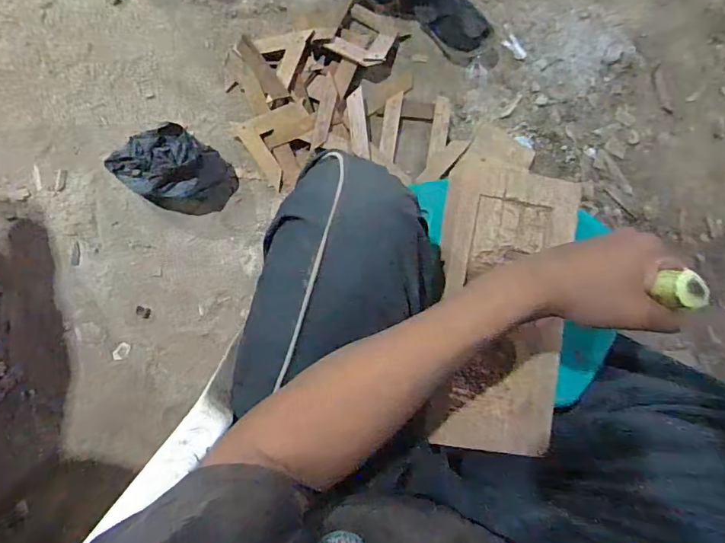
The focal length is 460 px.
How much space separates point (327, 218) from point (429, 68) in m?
0.870

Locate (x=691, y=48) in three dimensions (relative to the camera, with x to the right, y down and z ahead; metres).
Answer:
(0.827, -0.564, 1.189)

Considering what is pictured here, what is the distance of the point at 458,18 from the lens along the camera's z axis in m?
1.024

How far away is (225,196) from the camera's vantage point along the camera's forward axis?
0.965m

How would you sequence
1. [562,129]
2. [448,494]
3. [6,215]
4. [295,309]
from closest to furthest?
[295,309], [448,494], [6,215], [562,129]

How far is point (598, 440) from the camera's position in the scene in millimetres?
532

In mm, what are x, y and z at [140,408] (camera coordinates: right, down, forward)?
(-451, 278, 914)

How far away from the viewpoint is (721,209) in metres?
1.101

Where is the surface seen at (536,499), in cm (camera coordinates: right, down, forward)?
(17.1, 22.6, 46.5)

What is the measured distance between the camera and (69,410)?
89.7 centimetres

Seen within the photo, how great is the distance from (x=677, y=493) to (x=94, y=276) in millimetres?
984

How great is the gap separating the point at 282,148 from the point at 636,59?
931 mm

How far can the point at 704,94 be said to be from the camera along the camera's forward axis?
1229mm

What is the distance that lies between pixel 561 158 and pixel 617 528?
2.968 feet

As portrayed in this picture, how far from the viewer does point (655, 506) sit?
1.458 ft

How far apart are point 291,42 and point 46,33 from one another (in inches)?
20.10

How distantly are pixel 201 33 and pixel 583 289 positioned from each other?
976 millimetres

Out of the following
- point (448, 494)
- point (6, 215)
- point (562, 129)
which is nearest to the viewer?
point (448, 494)

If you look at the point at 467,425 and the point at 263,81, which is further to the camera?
the point at 263,81

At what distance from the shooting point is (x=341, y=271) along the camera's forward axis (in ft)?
1.189

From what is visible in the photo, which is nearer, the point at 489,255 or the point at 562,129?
the point at 489,255

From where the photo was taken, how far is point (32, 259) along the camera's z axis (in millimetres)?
894

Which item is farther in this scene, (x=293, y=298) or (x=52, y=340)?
(x=52, y=340)
